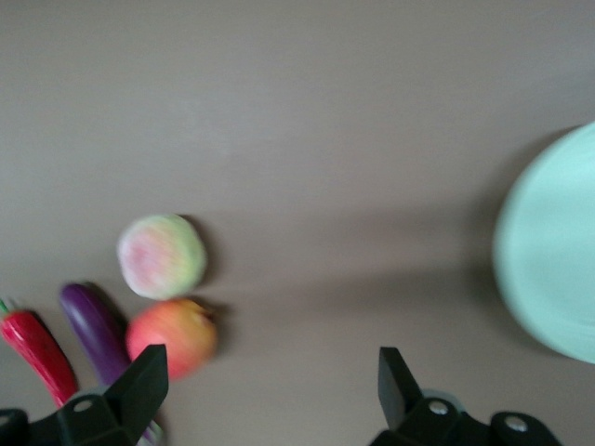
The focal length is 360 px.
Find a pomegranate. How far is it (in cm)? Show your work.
Pixel: (172, 336)
Opposite edges: (152, 306), (191, 372)
Size in pixels = √((191 − 152)² + (372 − 306)²) = 77 px
Real size ≈ 7.3 cm
Depth = focal length × real size ÷ size in pixels = 360 × 7.3 ÷ 77 = 34.1 cm
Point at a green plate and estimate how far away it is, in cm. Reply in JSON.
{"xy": [553, 252], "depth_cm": 32.6}
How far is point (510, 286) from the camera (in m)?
0.32
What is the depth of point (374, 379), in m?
0.37
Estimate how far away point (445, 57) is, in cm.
32.1
